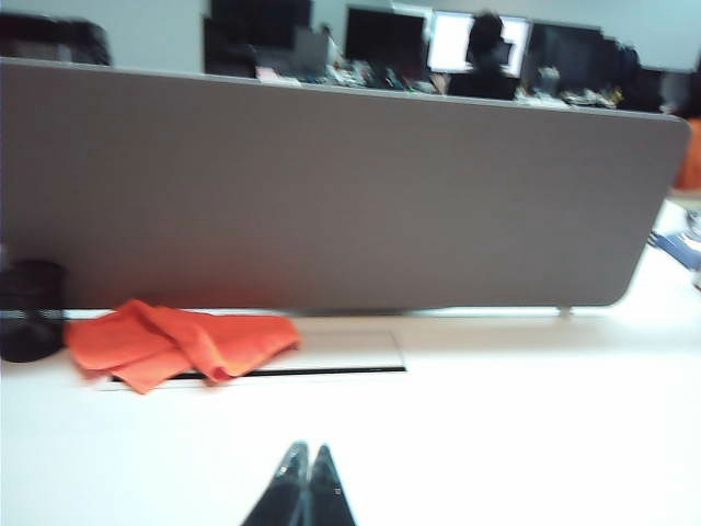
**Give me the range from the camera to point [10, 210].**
0.618 m or so.

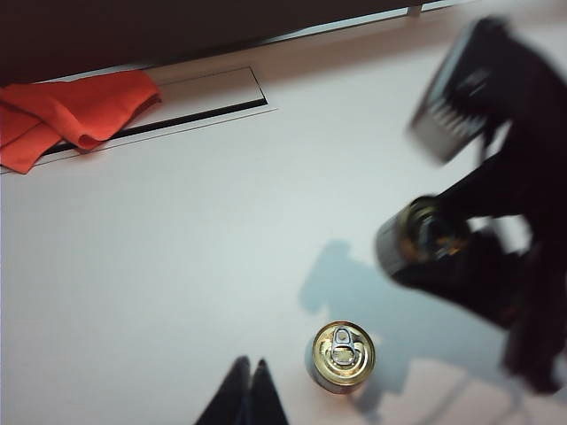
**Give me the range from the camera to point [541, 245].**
0.186 m or so.

